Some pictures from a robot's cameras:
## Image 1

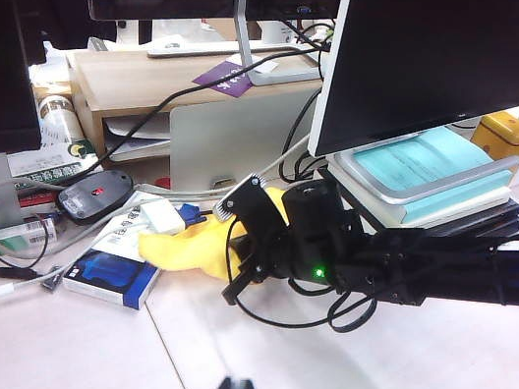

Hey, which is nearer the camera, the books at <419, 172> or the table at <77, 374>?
table

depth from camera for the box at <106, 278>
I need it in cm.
54.7

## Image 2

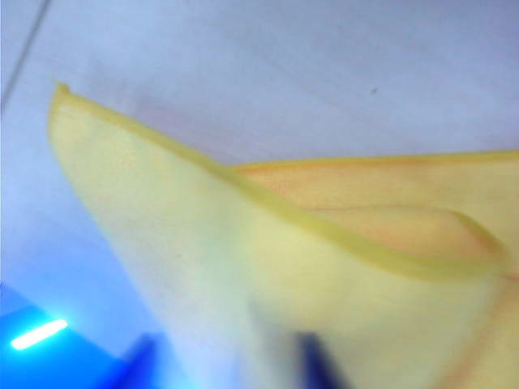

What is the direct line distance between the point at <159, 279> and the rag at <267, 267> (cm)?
5.7

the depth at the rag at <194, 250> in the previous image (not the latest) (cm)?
58.4

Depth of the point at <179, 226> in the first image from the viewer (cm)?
61.5

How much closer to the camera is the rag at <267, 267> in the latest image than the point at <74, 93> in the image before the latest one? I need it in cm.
56.5

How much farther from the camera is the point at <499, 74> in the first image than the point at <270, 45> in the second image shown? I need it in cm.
46.2

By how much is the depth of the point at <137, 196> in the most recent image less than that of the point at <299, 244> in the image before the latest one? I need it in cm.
28.9

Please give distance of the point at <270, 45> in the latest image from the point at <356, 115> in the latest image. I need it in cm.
5.1

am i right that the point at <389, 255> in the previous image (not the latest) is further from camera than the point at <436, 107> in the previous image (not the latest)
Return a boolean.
false

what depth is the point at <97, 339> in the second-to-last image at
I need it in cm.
50.8

